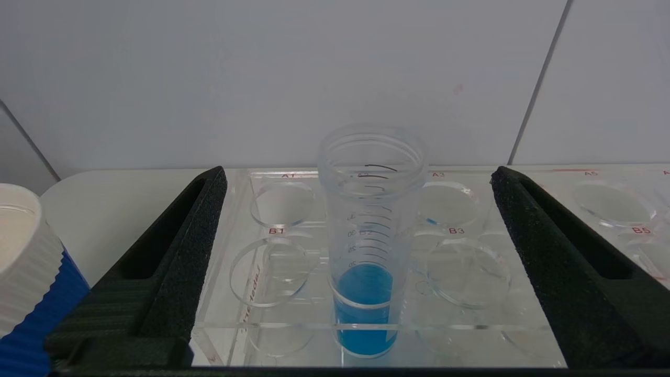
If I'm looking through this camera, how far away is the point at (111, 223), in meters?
0.264 m.
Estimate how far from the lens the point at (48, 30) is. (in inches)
8.9 in.
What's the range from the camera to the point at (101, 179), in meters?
0.301 m.
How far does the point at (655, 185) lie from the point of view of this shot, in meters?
0.278 m.
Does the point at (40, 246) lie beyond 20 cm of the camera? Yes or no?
No.
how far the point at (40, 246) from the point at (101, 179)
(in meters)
0.195 m.
